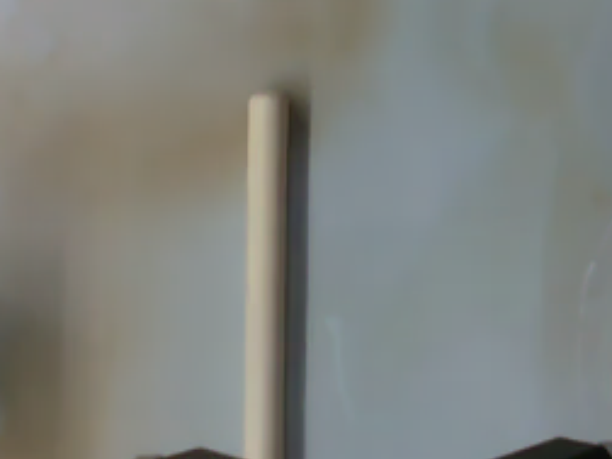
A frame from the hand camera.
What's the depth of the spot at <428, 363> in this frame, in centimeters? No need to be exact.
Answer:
about 43 cm
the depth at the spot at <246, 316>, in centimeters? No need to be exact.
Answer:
about 44 cm
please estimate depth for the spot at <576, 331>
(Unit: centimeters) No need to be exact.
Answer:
about 43 cm
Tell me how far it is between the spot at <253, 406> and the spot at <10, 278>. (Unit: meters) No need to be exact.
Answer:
about 0.11 m
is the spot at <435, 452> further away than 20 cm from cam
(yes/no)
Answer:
yes
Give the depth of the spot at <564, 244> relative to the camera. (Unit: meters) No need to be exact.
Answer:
about 0.43 m
